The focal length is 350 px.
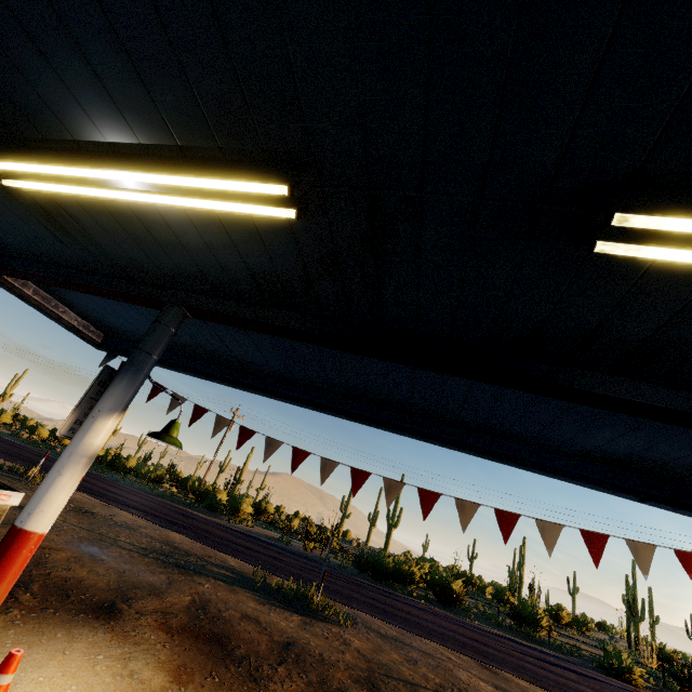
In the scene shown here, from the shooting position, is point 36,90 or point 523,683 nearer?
point 36,90

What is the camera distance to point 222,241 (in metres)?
3.12

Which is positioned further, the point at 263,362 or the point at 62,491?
the point at 263,362

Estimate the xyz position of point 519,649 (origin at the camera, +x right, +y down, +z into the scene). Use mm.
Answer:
(7159, 12512, 14273)

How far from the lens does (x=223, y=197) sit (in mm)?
2457

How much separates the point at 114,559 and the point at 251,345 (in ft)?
23.2

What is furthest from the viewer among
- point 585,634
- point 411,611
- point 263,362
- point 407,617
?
point 585,634

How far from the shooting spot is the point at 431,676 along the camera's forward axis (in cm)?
768

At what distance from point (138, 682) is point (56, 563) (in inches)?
159

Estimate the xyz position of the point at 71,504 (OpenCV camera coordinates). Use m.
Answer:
(-9.36, 5.41, 11.82)

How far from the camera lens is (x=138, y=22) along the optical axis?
1.75m

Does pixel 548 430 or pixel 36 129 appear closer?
pixel 36 129

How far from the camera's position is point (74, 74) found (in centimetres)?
212

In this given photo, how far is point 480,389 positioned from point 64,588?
756 centimetres

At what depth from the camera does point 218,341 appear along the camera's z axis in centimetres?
539

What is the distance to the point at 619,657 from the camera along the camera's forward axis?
16328 mm

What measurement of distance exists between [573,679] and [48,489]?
56.5 ft

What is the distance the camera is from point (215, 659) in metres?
5.39

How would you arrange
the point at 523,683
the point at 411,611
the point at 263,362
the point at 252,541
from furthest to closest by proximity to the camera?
the point at 252,541 → the point at 411,611 → the point at 523,683 → the point at 263,362

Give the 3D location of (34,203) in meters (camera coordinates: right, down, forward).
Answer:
(-3.26, -1.49, 3.62)

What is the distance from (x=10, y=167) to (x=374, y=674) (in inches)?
372

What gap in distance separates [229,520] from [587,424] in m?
24.6

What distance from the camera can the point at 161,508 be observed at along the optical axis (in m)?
18.1
